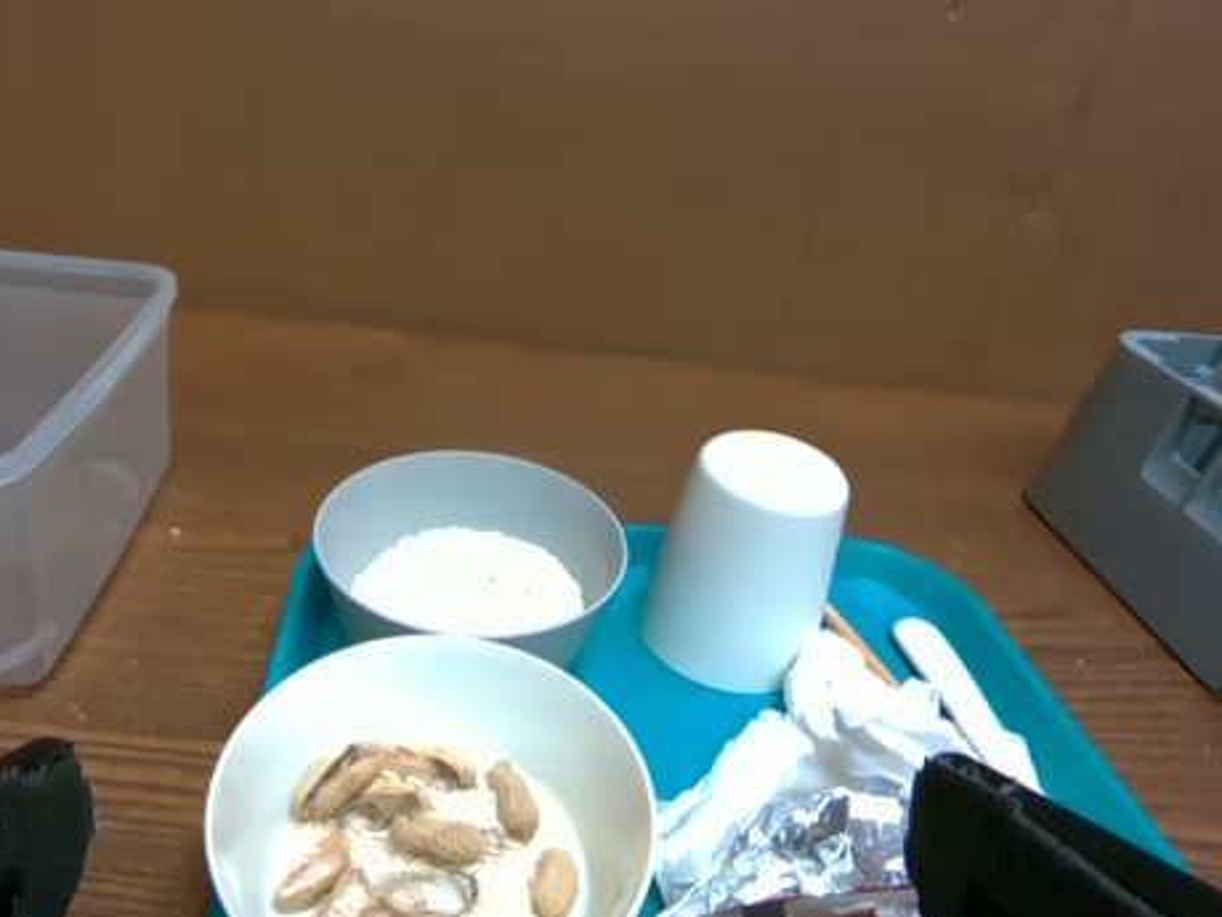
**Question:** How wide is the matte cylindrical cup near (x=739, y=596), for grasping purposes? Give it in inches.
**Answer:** 2.4

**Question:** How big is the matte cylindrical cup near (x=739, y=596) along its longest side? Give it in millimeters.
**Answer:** 100

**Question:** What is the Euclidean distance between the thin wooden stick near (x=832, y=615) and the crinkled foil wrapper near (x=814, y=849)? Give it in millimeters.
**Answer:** 131

